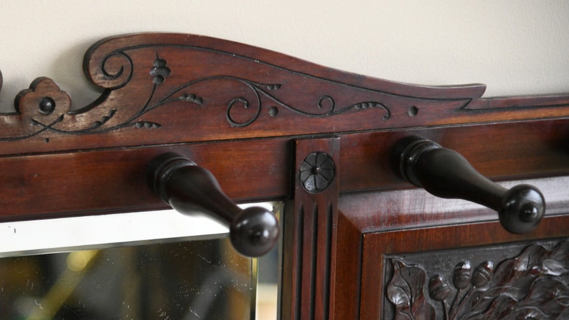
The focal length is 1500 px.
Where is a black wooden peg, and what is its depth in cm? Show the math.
Pixel: (467, 182)
Opposite edges: (393, 149), (542, 217)
Apparent size = sqrt((542 - 393)^2 + (217 - 149)^2) = 164 px
True size ≈ 9.1 cm
Depth = focal length * true size / apparent size = 1500 * 9.1 / 164 = 83.2 cm
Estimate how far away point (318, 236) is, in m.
0.882
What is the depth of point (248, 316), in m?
0.894
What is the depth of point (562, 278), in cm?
94.9
